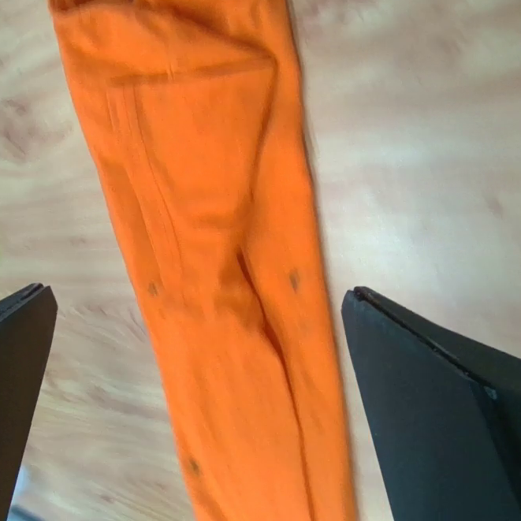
(1) Depth to the orange cloth near (170, 19), please. Answer in a sentence.
Solution: The orange cloth near (170, 19) sits about 299 millimeters away.
(2) In this picture, the orange cloth near (170, 19) is left of the gripper or right? Tell me briefly.
Solution: Left, no doubt.
